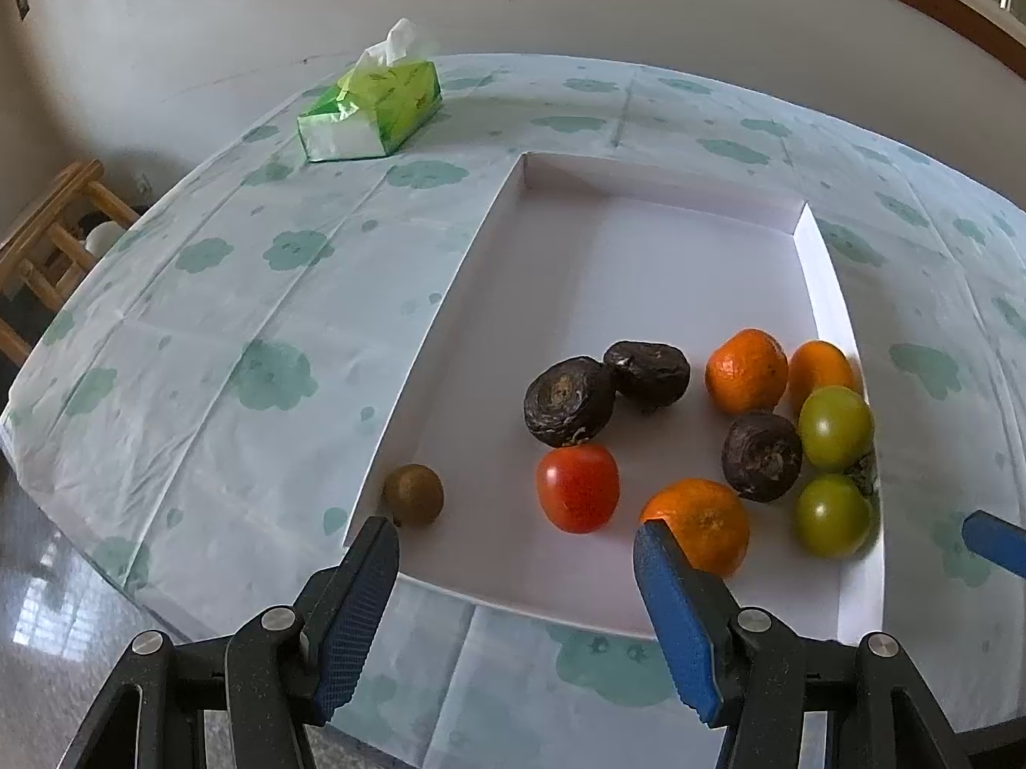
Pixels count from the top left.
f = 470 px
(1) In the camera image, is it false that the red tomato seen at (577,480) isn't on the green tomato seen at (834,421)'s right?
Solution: no
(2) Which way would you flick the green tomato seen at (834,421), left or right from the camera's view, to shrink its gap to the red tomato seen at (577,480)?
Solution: left
